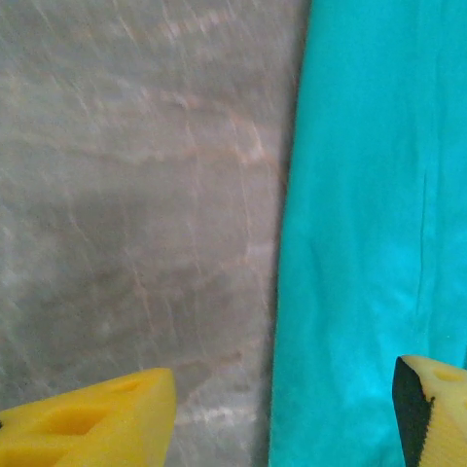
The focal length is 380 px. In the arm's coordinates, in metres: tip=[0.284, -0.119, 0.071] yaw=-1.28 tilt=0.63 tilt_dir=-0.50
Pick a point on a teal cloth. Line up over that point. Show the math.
Teal cloth: at (437, 240)
Where the gripper would land: (213, 322)
Error right in the image ~ 0.110 m
Error up in the image ~ 0.028 m
Image right, in the arm's axes = (cos(yaw), sin(yaw)) = (cos(-1.28), sin(-1.28)) = (0.287, -0.958)
Image up, in the arm's axes = (-sin(yaw), cos(yaw)) = (0.958, 0.287)
Move = error right * image right + error up * image up = 0.110 * (0.287, -0.958) + 0.028 * (0.958, 0.287) = (0.058, -0.097) m
Goal = tip + move = (0.284, -0.119) + (0.058, -0.097) = (0.342, -0.216) m
Length of the move = sqrt(0.058**2 + (-0.097)**2) = 0.113 m
Lined up before the move (within 0.02 m)? 0.113 >= 0.02, so no
